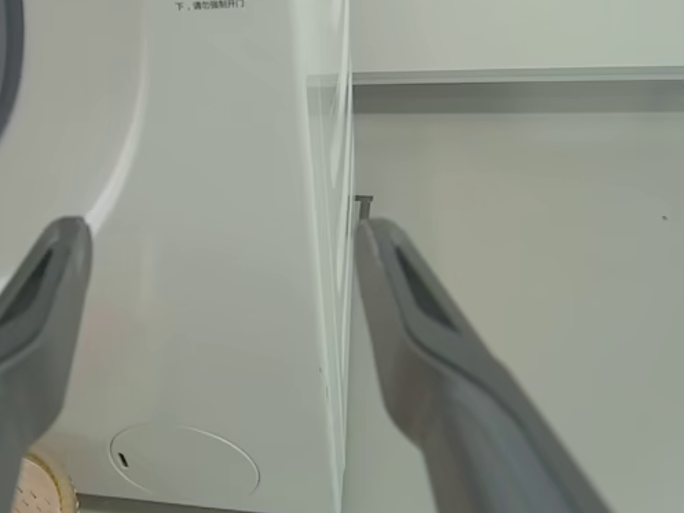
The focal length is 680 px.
**Question:** Could you work out the distance between pixel (618,194) and pixel (130,299)? Use inches.
**Answer:** roughly 26.2 in

**Question:** Could you work out the distance between pixel (569,376) and pixel (683,407)? Use inches.
**Answer:** roughly 3.4 in

**Question:** Could you work out the distance between pixel (501,241) and pixel (22,84)? Use inches.
**Answer:** roughly 23.8 in

